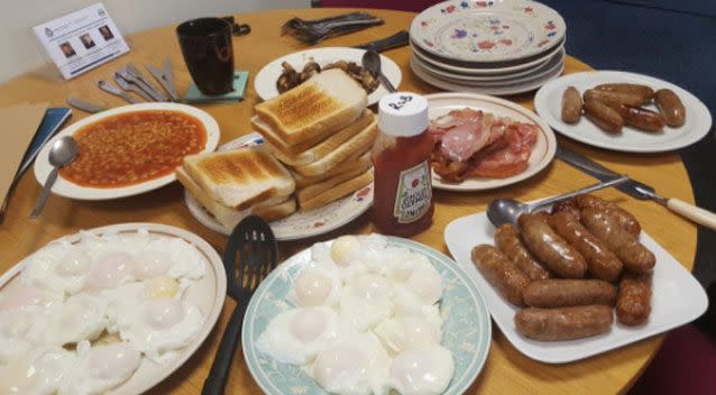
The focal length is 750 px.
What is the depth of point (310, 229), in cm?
90.0
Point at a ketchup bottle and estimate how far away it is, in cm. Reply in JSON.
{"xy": [402, 166], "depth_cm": 85.4}
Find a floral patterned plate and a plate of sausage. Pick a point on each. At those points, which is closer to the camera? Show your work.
Floral patterned plate: pixel (299, 218), depth: about 94.2 cm
Plate of sausage: pixel (575, 278), depth: about 81.6 cm
Depths: 81.6 < 94.2
Closer to the camera: plate of sausage
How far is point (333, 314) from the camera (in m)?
0.777
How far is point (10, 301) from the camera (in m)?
0.804
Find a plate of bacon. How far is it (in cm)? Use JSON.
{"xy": [485, 141], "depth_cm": 99.9}
